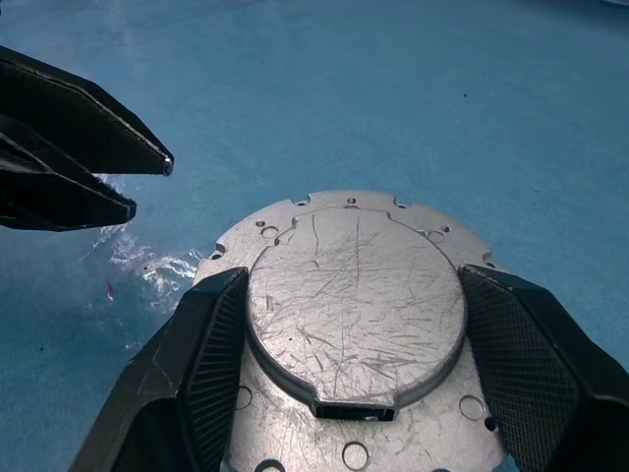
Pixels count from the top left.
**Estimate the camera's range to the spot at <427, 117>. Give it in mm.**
About 227 mm.

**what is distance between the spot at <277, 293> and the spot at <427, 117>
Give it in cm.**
About 17.4 cm.

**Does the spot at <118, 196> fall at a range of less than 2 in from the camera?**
Nope.

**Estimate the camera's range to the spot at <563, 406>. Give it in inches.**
About 2.4 in.

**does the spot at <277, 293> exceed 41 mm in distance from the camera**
Yep.

